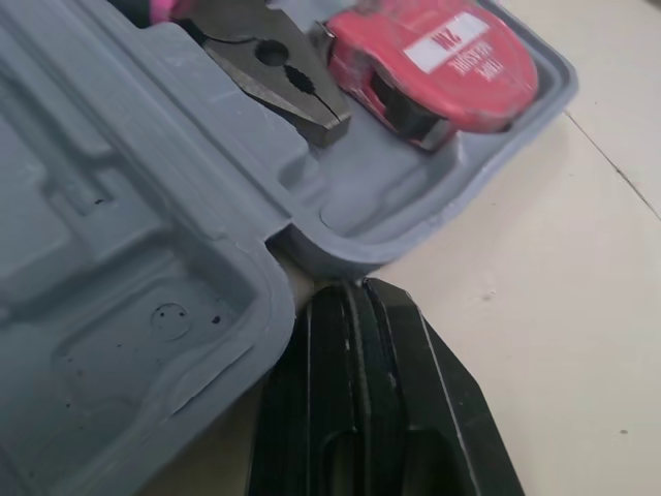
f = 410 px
Point (506, 297) lies at roughly 10.8cm from the camera.
Point (235, 361) is at a depth of 6.6cm.
The camera sees point (177, 389) at a depth of 6.3cm.
As the crow flies, point (381, 21) to point (436, 267) is 7.0cm.
The camera is separated from point (381, 21) by 11.2cm.
